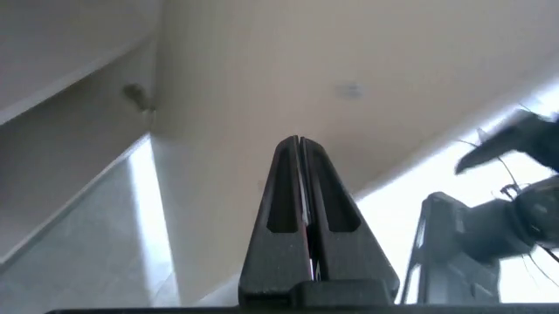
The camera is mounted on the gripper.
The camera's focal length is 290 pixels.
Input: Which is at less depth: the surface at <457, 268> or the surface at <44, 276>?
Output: the surface at <457, 268>
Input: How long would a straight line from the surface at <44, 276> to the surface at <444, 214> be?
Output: 73.2 centimeters
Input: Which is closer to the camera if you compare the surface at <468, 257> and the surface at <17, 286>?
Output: the surface at <468, 257>
